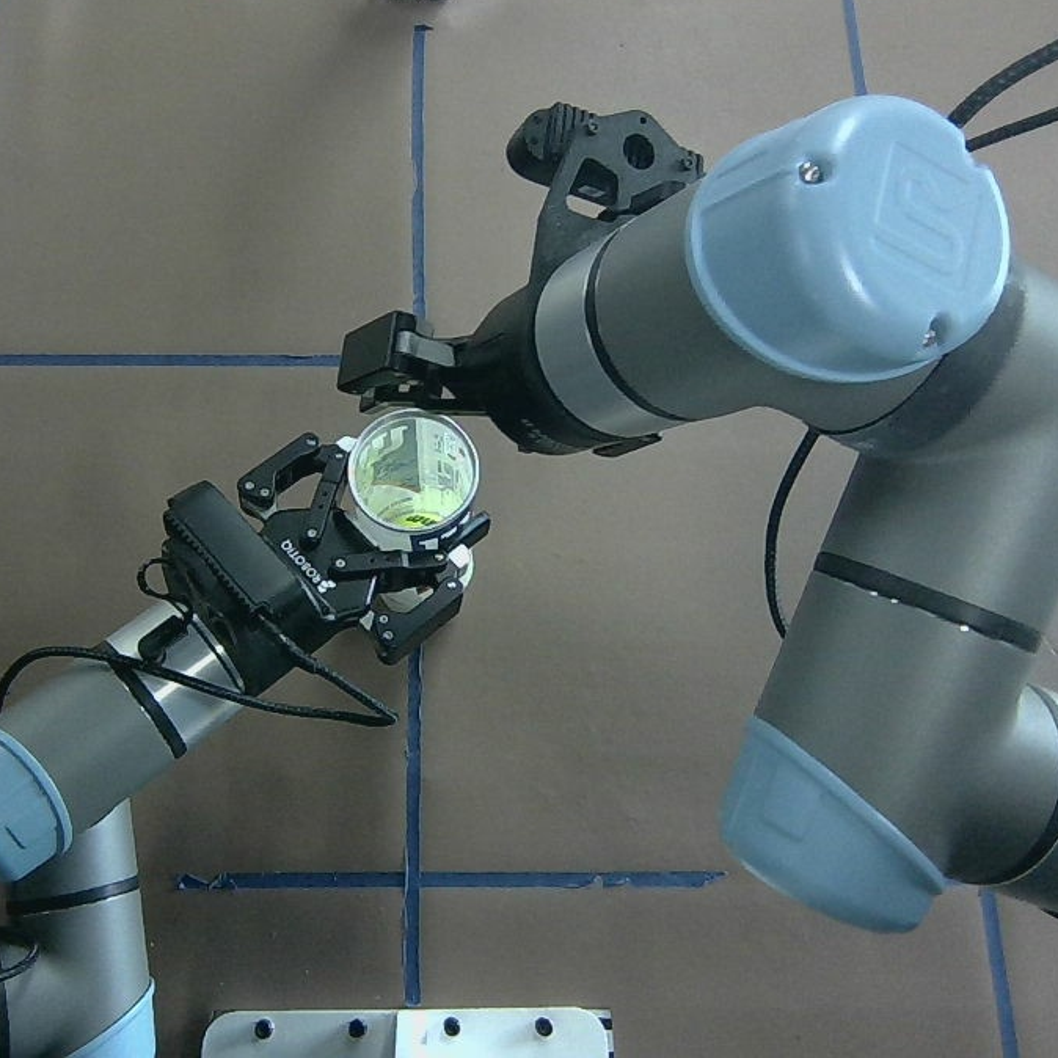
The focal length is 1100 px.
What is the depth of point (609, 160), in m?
0.441
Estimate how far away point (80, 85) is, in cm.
98.9
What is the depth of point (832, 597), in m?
0.363
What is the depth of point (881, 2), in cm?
103.2
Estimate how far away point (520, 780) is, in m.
0.783
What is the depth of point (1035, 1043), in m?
0.725
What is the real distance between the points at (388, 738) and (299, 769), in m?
0.067
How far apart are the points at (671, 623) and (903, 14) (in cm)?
64.0
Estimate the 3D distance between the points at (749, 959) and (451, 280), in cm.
56.4
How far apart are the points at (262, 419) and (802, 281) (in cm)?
63.7
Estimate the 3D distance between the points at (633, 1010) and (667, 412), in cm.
50.7
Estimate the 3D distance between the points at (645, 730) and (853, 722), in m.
0.456
